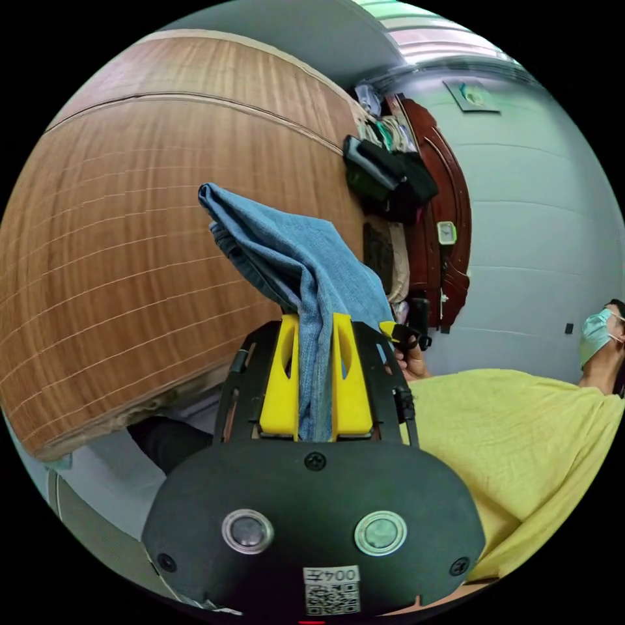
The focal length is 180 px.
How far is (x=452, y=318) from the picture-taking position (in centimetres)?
116.4

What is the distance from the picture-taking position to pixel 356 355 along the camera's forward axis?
0.089 meters

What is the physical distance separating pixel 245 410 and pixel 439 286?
1393 mm

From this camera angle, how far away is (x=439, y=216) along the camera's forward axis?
989 mm

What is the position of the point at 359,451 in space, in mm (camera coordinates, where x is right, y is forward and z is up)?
(14, 48, -41)

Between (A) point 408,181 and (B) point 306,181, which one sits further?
(A) point 408,181

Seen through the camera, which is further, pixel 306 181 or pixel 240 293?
pixel 306 181

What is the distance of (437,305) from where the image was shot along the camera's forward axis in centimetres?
115.6

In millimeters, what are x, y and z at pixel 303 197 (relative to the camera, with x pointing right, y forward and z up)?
(-35, 490, 367)

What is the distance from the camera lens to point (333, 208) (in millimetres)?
604

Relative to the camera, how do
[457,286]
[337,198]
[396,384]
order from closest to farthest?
[396,384], [337,198], [457,286]

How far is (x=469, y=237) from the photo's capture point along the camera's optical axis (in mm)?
953

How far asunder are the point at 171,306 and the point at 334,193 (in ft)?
2.138

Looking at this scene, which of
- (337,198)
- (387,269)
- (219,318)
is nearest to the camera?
(219,318)

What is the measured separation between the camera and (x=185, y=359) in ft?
0.936

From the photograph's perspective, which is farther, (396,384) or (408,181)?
(408,181)

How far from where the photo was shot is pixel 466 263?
1.012 m

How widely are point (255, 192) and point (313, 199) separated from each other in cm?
22.0

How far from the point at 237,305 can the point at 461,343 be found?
5.189 ft

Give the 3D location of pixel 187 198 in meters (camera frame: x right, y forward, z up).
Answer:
(-0.247, 0.259, 0.231)

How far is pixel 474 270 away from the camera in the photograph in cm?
99.7

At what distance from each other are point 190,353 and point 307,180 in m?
0.583

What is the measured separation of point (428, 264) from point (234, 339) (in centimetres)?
125.4
